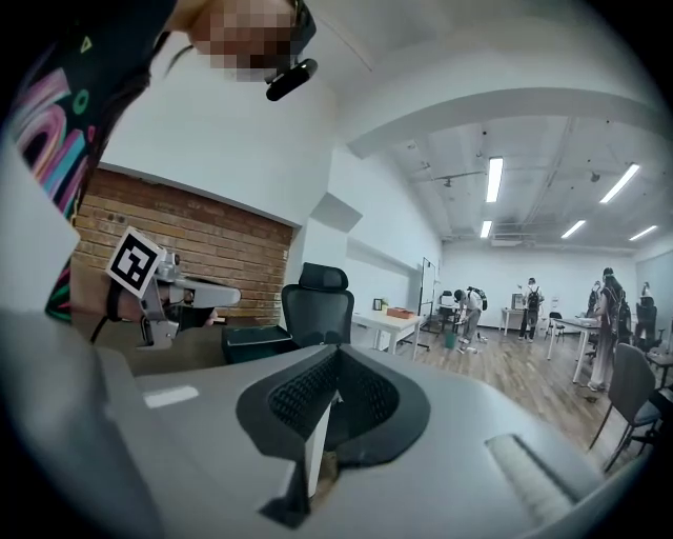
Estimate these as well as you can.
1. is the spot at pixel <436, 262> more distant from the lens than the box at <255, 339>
yes
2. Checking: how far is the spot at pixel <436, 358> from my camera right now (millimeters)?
roughly 2000 millimeters
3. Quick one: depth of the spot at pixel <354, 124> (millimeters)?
roughly 1009 millimeters
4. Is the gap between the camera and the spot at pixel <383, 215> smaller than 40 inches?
no
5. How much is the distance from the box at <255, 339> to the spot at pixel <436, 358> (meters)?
roughly 2.584 meters
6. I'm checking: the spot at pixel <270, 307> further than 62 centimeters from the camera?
yes
